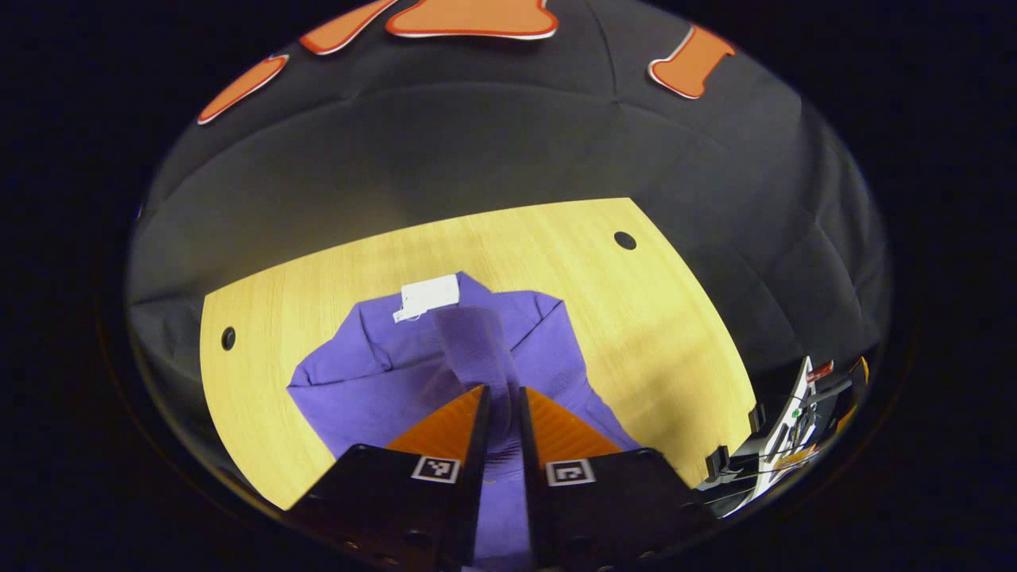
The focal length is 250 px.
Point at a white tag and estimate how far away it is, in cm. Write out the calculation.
Pixel: (429, 295)
Endpoints: (402, 303), (459, 289)
Apparent span = sqrt((459 - 402)**2 + (303 - 289)**2) = 59 px
Actual span ~ 9.6 cm
Depth = focal length * actual span / apparent span = 250 * 9.6 / 59 = 40.7 cm
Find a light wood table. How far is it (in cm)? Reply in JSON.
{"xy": [635, 318], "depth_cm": 41.7}
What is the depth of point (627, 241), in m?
0.52
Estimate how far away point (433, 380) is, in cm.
31.8
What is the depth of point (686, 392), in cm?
34.0
